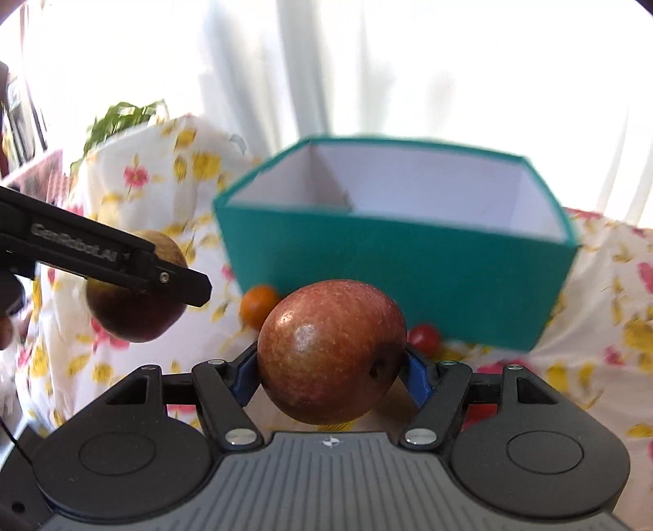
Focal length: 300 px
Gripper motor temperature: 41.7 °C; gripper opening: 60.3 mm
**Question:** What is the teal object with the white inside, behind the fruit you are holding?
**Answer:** An open-topped box

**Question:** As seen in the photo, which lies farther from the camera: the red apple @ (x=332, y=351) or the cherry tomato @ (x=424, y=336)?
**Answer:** the cherry tomato

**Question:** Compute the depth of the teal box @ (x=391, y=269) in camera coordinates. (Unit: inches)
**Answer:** 8.3 inches

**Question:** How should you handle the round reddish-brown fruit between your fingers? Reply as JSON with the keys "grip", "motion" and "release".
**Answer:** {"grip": "firm enough to stop it rolling, but gentle enough not to bruise it", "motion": "slow and smooth", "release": "lower it onto a surface before opening the fingers"}

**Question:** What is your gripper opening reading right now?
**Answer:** My gripper opening reads 60.3 mm.

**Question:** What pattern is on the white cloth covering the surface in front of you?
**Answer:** It has a printed pattern of pink and yellow flowers and leaves.

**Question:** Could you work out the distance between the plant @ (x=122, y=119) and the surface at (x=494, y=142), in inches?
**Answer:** 33.8 inches

